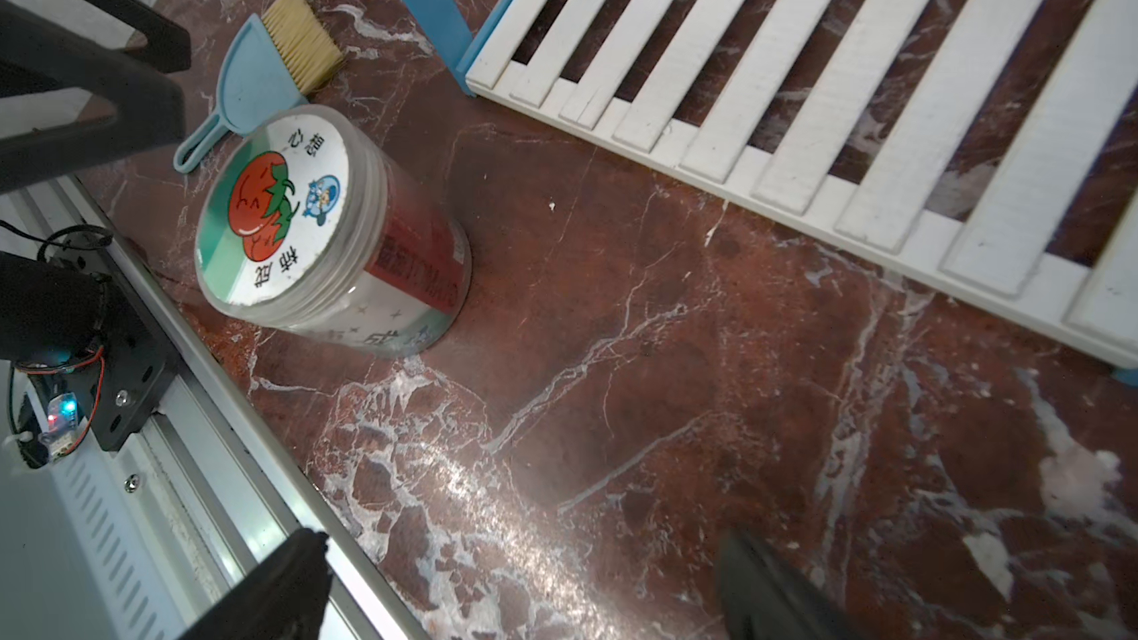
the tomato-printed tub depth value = 6.1 in
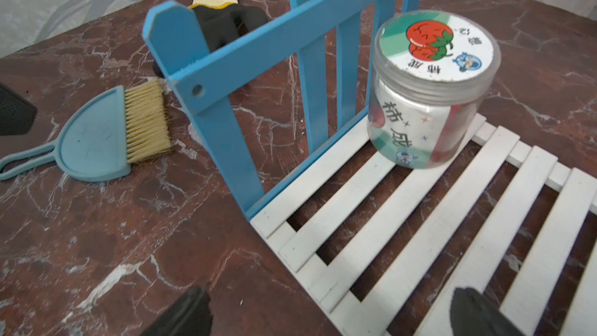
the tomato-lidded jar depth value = 7.4 in
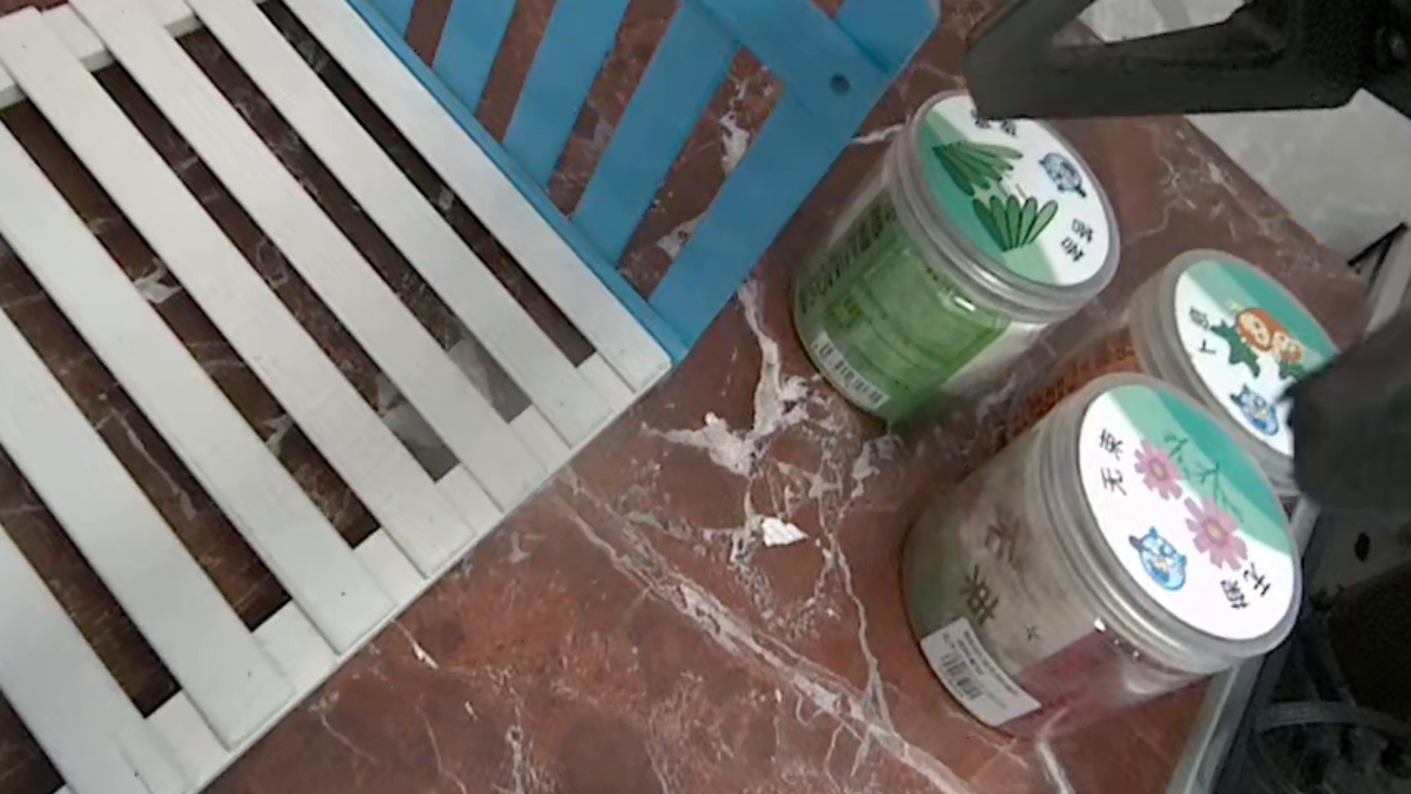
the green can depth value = 14.1 in
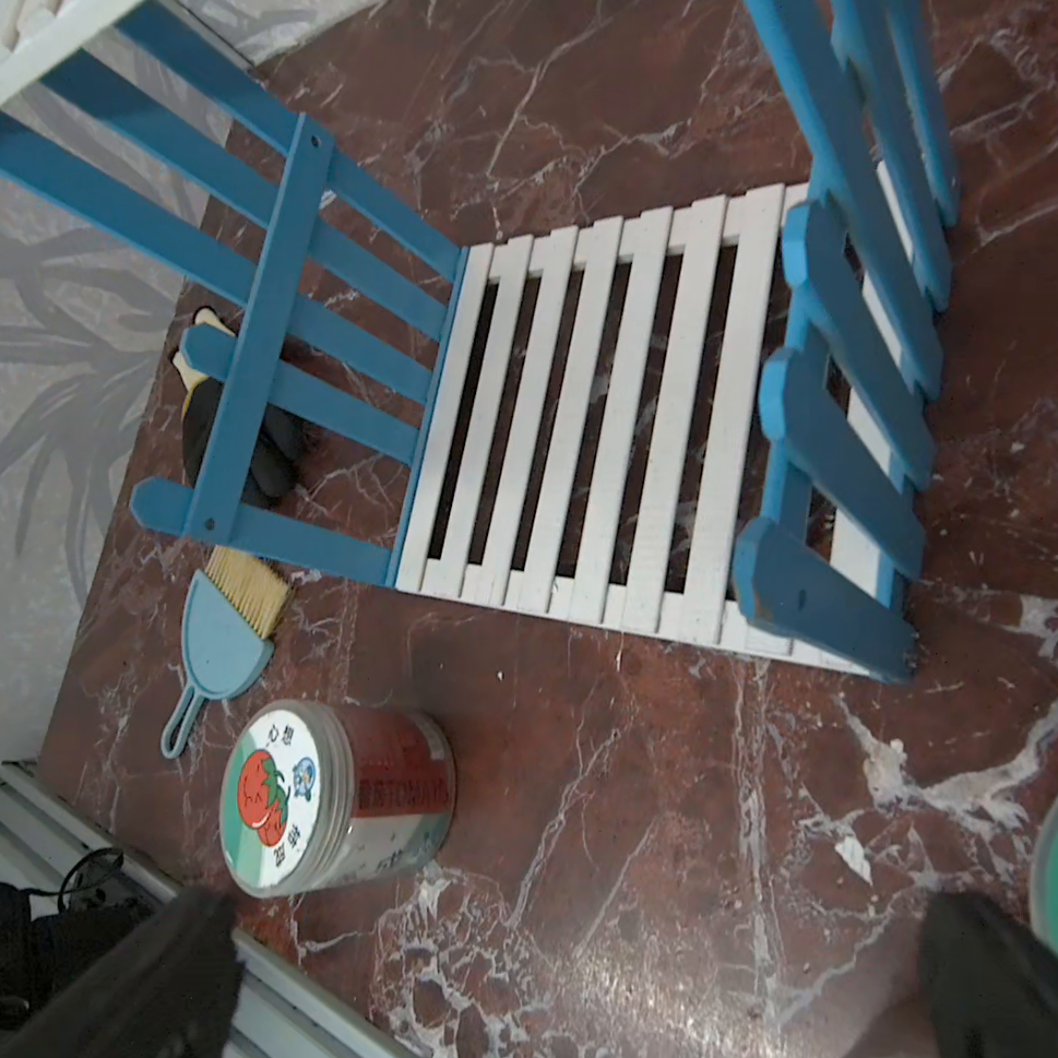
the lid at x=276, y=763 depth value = 14.1 in
